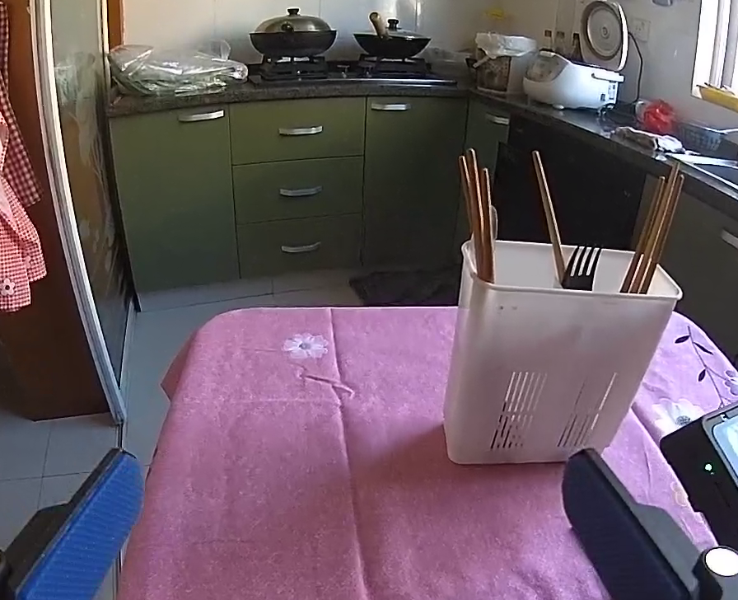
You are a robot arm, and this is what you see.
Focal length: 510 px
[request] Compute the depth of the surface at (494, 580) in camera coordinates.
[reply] 276 millimetres.
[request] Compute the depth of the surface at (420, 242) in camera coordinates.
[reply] 2045 millimetres.
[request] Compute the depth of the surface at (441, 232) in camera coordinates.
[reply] 2048 millimetres.
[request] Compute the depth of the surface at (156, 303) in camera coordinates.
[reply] 1833 millimetres.
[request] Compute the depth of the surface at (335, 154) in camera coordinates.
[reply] 1722 millimetres.
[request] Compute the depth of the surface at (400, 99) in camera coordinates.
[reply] 1686 millimetres.
